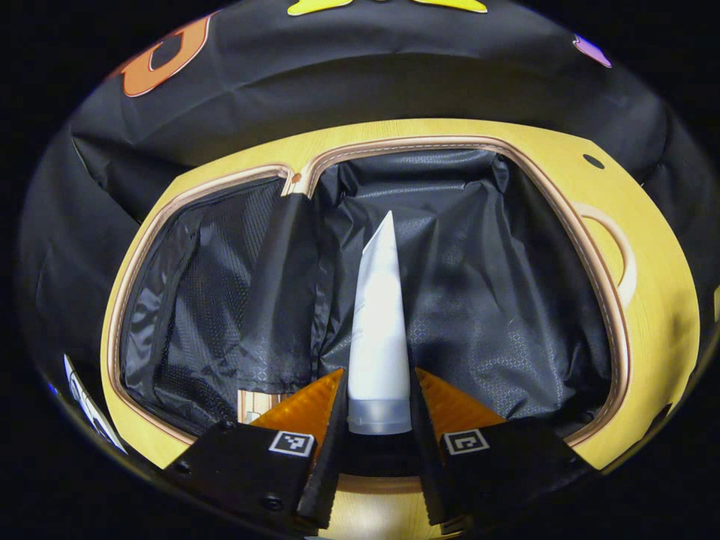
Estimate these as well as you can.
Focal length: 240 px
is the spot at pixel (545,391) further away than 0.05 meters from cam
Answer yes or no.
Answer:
Yes.
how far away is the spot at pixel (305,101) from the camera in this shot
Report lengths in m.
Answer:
Roughly 0.320 meters.
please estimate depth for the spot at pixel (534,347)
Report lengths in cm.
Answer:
Roughly 13.4 centimeters.
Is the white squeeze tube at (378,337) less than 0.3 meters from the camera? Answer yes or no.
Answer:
Yes.
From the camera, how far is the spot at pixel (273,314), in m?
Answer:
Roughly 0.132 meters.
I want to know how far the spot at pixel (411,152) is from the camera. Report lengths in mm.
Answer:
Roughly 207 millimeters.
